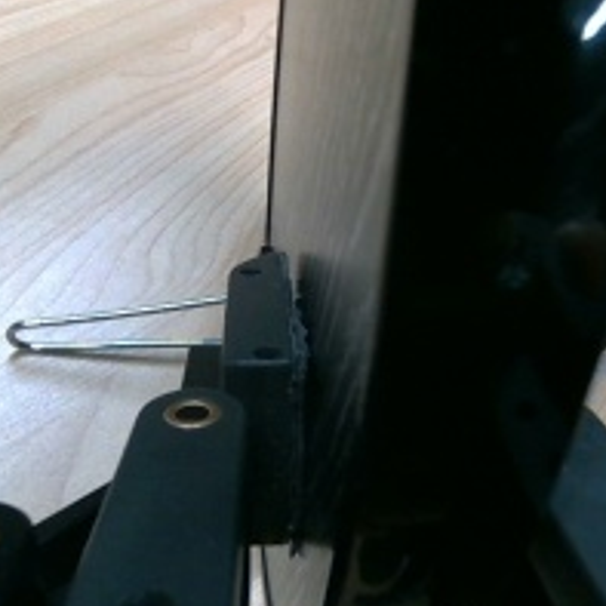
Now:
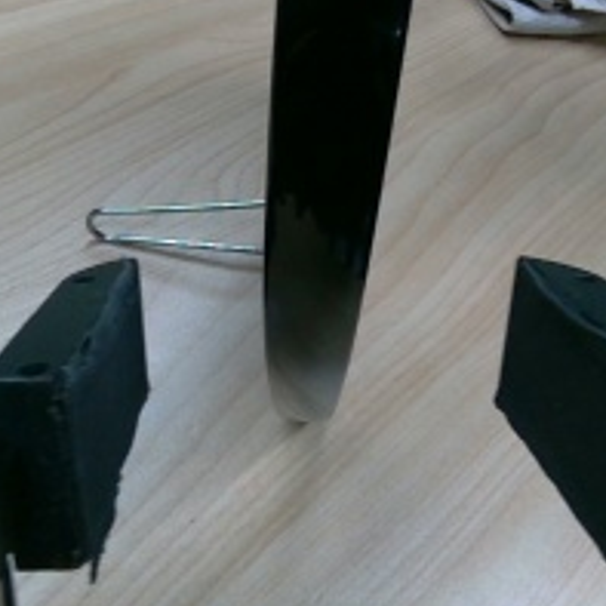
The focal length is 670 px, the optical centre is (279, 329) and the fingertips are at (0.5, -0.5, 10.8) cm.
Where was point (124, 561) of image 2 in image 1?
out of view
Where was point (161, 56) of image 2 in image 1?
[70, 101]
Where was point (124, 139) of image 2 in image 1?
[38, 212]
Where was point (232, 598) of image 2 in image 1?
out of view
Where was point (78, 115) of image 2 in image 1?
out of view
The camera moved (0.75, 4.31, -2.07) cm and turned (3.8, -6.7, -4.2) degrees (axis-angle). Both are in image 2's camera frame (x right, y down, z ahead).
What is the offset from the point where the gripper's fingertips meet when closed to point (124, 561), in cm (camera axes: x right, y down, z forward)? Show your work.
In image 1: out of view, so can't triangulate
Depth by eye: about 16.6 cm
Right of the camera = (x - centre x) * depth / focal length = (124 - 279) * 16.6 / 670 = -3.8 cm
Down from the camera = (y - centre y) * depth / focal length = (561 - 329) * 16.6 / 670 = 5.7 cm
Offset = (right, down, depth) - fingertips = (-3.8, 5.7, 16.6) - (0.5, -0.5, 10.8) = (-4.3, 6.2, 5.8) cm
Between the fingers? no
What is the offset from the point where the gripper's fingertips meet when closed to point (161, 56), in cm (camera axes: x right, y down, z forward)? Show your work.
In image 1: (70, 101)
Lens distortion: small
With the camera's turn undone = (70, 101) rotated by (-3.8, 6.7, 4.2) degrees = (171, 144)
Shift in y = 144 - 56 = 88 px
Pixels from centre = 144 - 329 = -185 px
Depth = (focal length * move down - pixels from centre * move ahead) / shift = (670 * 4.31 - (-185) * (-2.07)) / 88 = (2887.7 - 382.95) / 88 = 2504.75 / 88 = 28.5 cm
Right of the camera = (x - centre x) * depth / focal length = (161 - 279) * 28.5 / 670 = -5.0 cm
Down from the camera = (y - centre y) * depth / focal length = (56 - 329) * 28.5 / 670 = -11.6 cm
Offset = (right, down, depth) - fingertips = (-5.0, -11.6, 28.5) - (0.5, -0.5, 10.8) = (-5.5, -11.1, 17.7) cm
Between the fingers? no
